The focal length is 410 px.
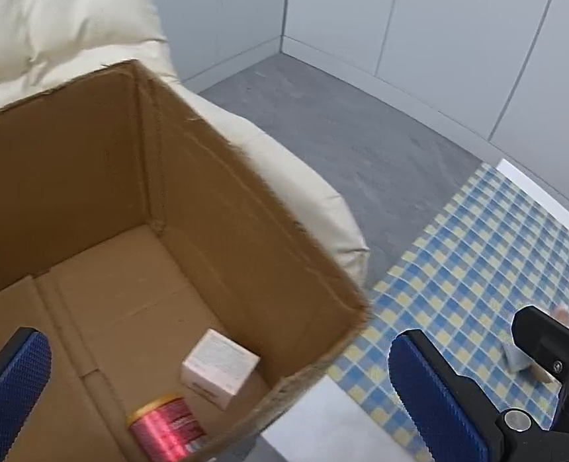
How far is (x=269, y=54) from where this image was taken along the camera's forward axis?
153.1 cm

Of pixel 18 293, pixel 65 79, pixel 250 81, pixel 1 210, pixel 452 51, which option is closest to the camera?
pixel 1 210

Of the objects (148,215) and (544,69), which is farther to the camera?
(544,69)

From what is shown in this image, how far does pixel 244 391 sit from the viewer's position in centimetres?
36.3

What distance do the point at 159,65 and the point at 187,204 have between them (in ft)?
0.746

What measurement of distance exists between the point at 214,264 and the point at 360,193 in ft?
2.691

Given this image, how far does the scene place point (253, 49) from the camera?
4.693ft

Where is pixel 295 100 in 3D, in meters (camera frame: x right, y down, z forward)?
(0.046, -0.451, 1.369)

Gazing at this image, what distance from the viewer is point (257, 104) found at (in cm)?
133.0

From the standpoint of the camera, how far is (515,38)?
0.978 metres

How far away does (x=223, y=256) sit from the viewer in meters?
0.351

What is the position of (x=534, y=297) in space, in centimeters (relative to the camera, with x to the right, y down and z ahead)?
(31.2, 8.3, 43.0)

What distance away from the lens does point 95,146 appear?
0.335 metres

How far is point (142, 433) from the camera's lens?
279 mm

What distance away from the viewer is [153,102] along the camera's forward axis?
30.9 centimetres

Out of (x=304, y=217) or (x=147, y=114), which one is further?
(x=304, y=217)

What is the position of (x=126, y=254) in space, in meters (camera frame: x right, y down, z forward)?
(-0.176, 0.028, 0.430)

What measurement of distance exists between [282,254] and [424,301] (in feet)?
0.715

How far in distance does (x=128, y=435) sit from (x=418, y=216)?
3.205 feet

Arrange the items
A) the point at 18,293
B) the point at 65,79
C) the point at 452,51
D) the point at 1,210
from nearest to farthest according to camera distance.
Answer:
the point at 1,210
the point at 18,293
the point at 65,79
the point at 452,51

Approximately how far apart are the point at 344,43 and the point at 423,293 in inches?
48.39

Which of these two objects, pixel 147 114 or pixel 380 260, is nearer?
pixel 147 114

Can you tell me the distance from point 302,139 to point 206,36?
46.0 cm
